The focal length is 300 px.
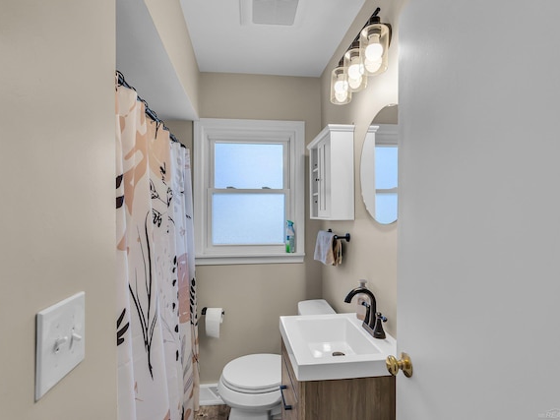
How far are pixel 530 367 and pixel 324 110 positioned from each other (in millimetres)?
2190

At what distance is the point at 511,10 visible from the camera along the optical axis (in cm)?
50

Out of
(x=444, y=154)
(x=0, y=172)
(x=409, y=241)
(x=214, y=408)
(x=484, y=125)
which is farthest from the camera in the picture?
(x=214, y=408)

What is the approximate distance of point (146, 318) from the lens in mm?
1054

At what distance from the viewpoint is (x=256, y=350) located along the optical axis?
7.81ft

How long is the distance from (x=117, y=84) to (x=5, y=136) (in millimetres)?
655

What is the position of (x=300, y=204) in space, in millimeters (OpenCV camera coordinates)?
(166, -47, 2436)

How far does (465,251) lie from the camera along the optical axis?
0.60 meters

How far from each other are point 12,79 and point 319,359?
1.15 meters

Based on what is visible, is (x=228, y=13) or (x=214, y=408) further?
(x=214, y=408)

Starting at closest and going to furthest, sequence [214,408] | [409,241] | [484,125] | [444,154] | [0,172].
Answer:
1. [0,172]
2. [484,125]
3. [444,154]
4. [409,241]
5. [214,408]

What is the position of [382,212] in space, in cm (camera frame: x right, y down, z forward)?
(48, 1, 142)

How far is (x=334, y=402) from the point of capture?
111 cm

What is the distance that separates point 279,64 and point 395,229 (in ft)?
5.21

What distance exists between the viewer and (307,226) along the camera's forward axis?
97.2 inches

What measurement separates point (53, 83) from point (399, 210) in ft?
2.78

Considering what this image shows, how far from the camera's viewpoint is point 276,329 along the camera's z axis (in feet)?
7.90

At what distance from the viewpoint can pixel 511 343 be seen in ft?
1.62

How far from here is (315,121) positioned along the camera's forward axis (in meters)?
2.48

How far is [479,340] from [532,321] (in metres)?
0.12

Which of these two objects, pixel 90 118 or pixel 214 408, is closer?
pixel 90 118

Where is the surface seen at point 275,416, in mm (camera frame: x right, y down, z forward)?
(-33, 1376, 2019)

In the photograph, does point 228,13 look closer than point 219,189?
Yes
